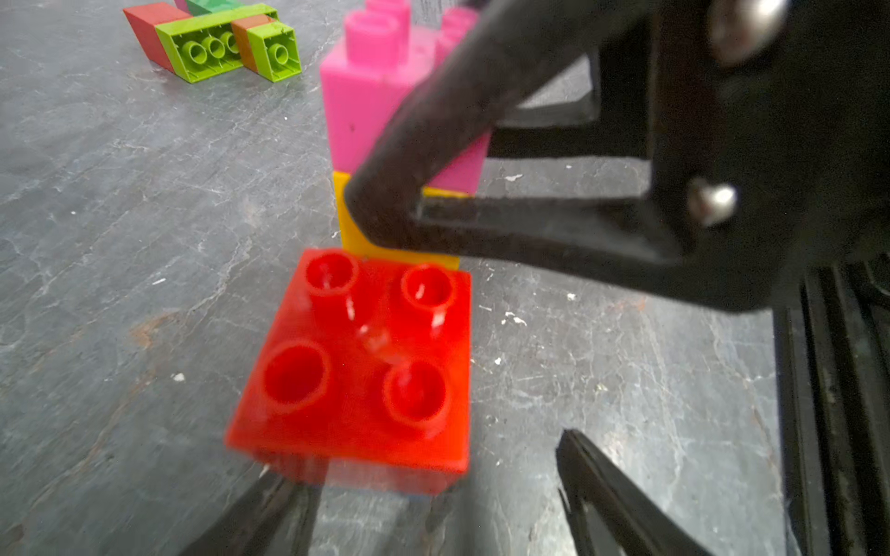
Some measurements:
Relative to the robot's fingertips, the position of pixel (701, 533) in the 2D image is lower.
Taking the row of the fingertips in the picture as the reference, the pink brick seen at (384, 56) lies above it.
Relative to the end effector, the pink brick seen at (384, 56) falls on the left.
